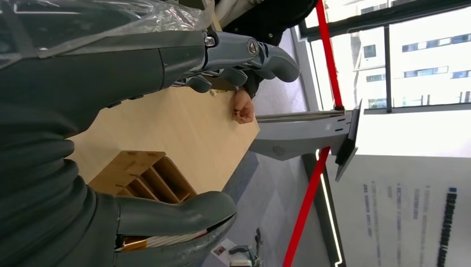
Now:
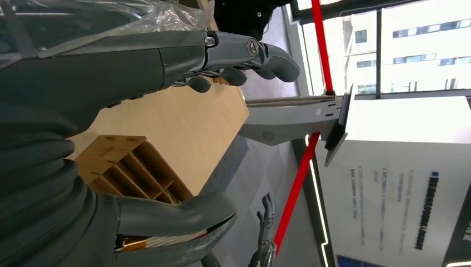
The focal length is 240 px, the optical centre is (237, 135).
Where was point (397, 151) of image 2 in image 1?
[411, 165]
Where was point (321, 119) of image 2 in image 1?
[331, 134]
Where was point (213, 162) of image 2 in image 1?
[224, 176]
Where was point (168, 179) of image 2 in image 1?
[185, 192]
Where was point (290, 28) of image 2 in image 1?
[299, 45]
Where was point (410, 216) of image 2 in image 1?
[429, 234]
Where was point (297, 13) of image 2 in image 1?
[305, 30]
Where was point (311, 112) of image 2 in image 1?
[321, 127]
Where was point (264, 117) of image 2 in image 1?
[274, 132]
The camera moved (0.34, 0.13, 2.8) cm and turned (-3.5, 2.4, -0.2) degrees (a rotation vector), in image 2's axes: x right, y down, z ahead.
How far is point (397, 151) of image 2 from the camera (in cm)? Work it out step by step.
In image 1: (411, 165)
Lens distortion: small
Without the rotation = (411, 165) rotated by (3.5, -2.4, 0.2) degrees = (395, 150)
Shift in x = 395 - 397 = -2 px, too small to triangulate
Depth by eye ≈ 240.4 cm
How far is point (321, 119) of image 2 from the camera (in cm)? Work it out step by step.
In image 1: (331, 134)
Lens distortion: small
Without the rotation = (331, 134) rotated by (3.5, -2.4, 0.2) degrees = (320, 120)
Shift in x = 320 - 321 = -1 px, too small to triangulate
Depth by eye ≈ 131.6 cm
